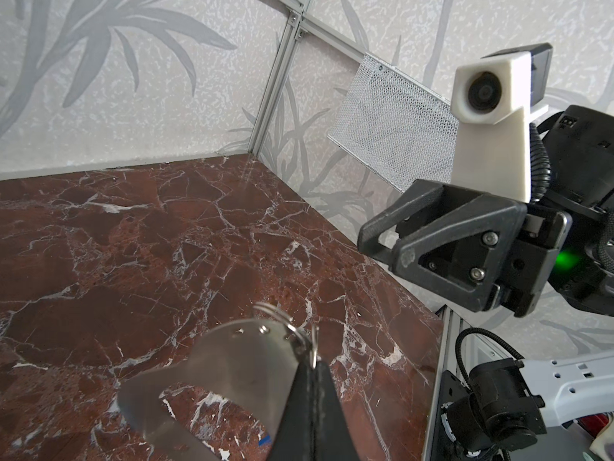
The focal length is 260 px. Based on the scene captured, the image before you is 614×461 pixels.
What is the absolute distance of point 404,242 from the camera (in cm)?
13.2

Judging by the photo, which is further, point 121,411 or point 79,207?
point 79,207

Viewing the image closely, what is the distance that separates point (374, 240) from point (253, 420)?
0.287m

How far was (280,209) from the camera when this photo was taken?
67.0cm

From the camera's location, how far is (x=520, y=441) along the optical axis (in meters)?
0.336

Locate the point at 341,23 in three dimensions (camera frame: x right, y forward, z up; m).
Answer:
(0.087, 0.632, 0.478)

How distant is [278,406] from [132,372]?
0.953 ft

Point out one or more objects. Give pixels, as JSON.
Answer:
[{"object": "keyring", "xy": [233, 359]}]

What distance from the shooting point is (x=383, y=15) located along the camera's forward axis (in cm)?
58.3

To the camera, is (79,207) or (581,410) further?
(79,207)

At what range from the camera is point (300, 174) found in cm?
81.9

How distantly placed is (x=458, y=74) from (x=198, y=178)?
22.46 inches

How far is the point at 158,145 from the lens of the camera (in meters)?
0.609

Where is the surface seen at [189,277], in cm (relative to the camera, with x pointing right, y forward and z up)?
(-18.7, 41.9, -7.0)

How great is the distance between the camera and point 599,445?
52.5cm

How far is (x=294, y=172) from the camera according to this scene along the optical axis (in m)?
0.829

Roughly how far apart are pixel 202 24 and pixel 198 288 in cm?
48.9
